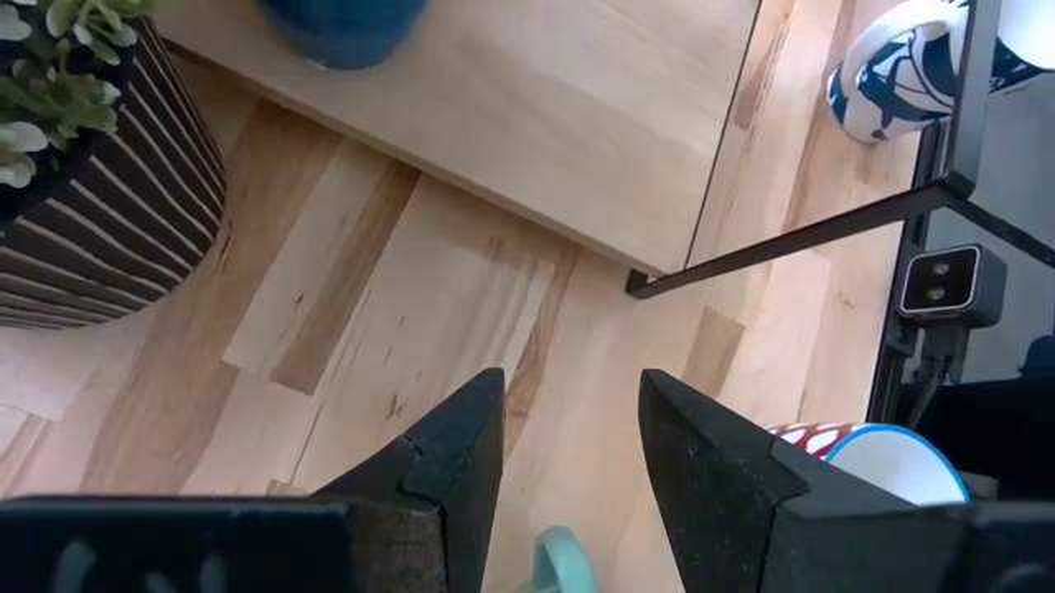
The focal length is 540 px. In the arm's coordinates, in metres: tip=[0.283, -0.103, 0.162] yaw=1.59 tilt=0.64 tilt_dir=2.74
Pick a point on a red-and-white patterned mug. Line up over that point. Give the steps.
Red-and-white patterned mug: pixel (877, 452)
Spot straight below the gripper: (454, 413)
Error right in the image ≈ 0.165 m
Error up in the image ≈ -0.017 m
Image right, in the arm's axes = (cos(yaw), sin(yaw)) = (cos(1.59), sin(1.59)) = (-0.019, 1.000)
Image up, in the arm's axes = (-sin(yaw), cos(yaw)) = (-1.000, -0.019)
Move = error right * image right + error up * image up = 0.165 * (-0.019, 1.000) + (-0.017) * (-1.000, -0.019) = (0.014, 0.165) m
New position = tip + move = (0.283, -0.103) + (0.014, 0.165) = (0.297, 0.062) m
Length of the move = sqrt(0.014^2 + 0.165^2) = 0.166 m
Lined up before moving (within 0.02 m)? 0.166 >= 0.02, so no
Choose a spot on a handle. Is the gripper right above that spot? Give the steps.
Handle: pixel (869, 40)
Spot straight below the gripper: (454, 413)
Error right in the image ≈ 0.254 m
Error up in the image ≈ 0.236 m
Image right, in the arm's axes = (cos(yaw), sin(yaw)) = (cos(1.59), sin(1.59)) = (-0.019, 1.000)
Image up, in the arm's axes = (-sin(yaw), cos(yaw)) = (-1.000, -0.019)
Move = error right * image right + error up * image up = 0.254 * (-0.019, 1.000) + 0.236 * (-1.000, -0.019) = (-0.241, 0.250) m
New position = tip + move = (0.283, -0.103) + (-0.241, 0.250) = (0.042, 0.147) m
Length of the move = sqrt((-0.241)^2 + 0.250^2) = 0.347 m
Lined up (within 0.02 m)? 0.347 >= 0.02, so no
